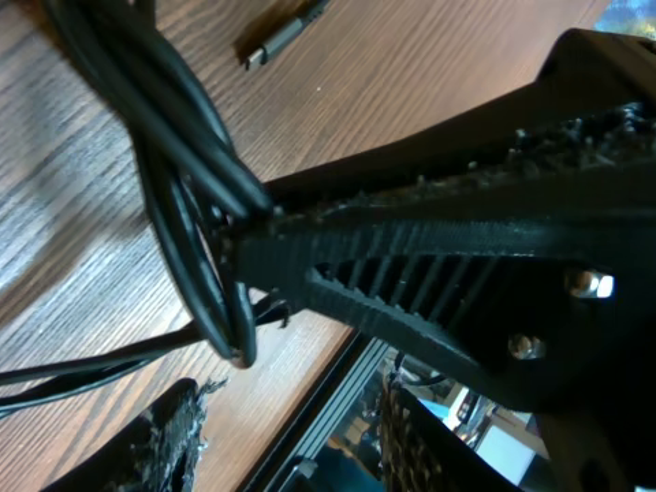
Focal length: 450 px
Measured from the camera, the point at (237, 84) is 172 millimeters away.
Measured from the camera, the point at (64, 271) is 149 millimeters away.
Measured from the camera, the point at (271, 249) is 83 millimeters away.
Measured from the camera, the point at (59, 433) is 179 millimeters away.
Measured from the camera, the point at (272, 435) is 356 millimeters away.
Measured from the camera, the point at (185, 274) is 86 millimeters away.
